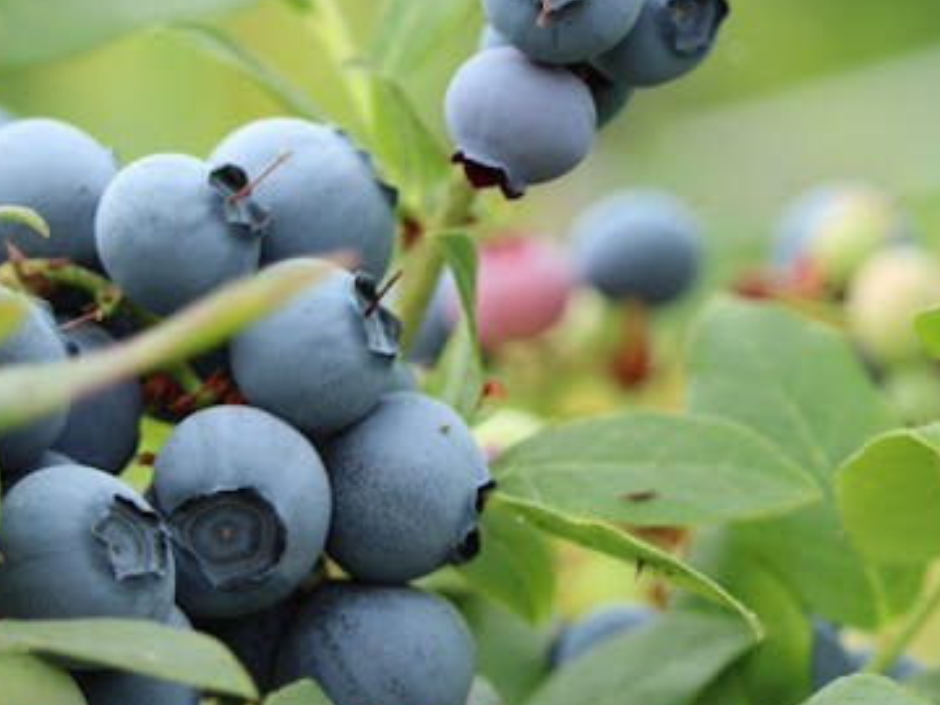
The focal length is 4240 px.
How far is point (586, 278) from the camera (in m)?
0.506
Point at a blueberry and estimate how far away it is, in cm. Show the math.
Pixel: (241, 510)
Opposite edges: (233, 408), (246, 612)
Size in the image = √((246 - 233)² + (612 - 408)²) = 204 px
Real size ≈ 1.7 cm
Distance = focal length · real size / size in the image = 4240 · 1.7 / 204 = 35.3 cm
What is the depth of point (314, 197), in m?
0.362
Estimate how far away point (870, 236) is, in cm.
49.8
